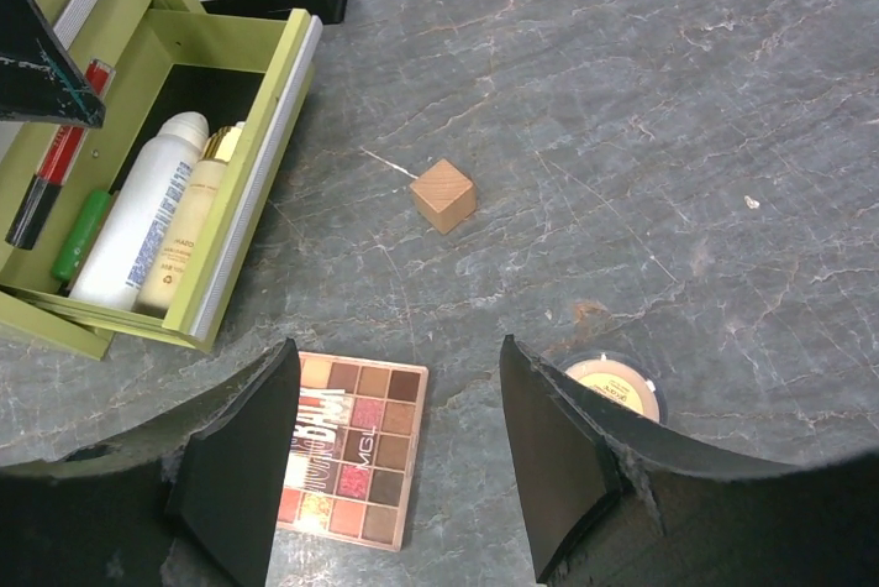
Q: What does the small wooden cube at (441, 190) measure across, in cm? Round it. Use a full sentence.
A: In reality, the small wooden cube at (441, 190) is 3 cm wide.
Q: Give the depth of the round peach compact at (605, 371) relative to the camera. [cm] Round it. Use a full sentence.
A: The range from the camera to the round peach compact at (605, 371) is 28 cm.
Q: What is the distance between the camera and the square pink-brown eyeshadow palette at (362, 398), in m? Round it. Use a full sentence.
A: Measured from the camera, the square pink-brown eyeshadow palette at (362, 398) is 0.32 m away.
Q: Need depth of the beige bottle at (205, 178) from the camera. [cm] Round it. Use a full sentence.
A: The beige bottle at (205, 178) has a depth from the camera of 35 cm.
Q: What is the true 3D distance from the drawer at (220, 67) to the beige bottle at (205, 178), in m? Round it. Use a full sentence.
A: A straight line from the drawer at (220, 67) to the beige bottle at (205, 178) would be 0.15 m long.
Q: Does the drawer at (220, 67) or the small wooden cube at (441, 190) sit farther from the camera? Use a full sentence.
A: Of the drawer at (220, 67) and the small wooden cube at (441, 190), the camera is farther from the drawer.
